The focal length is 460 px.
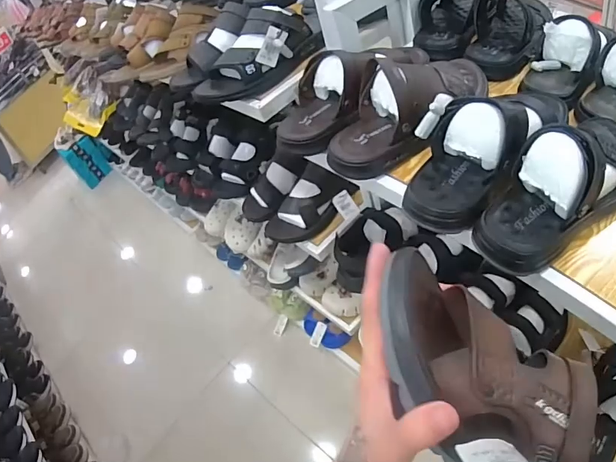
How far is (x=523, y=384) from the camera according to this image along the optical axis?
24.5 centimetres

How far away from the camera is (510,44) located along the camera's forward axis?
2.052 ft

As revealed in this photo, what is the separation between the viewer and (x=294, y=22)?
0.682 meters

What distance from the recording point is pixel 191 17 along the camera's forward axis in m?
0.823

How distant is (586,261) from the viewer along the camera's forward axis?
0.425m

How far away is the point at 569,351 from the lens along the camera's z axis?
0.691 metres

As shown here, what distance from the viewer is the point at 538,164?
42.1 centimetres
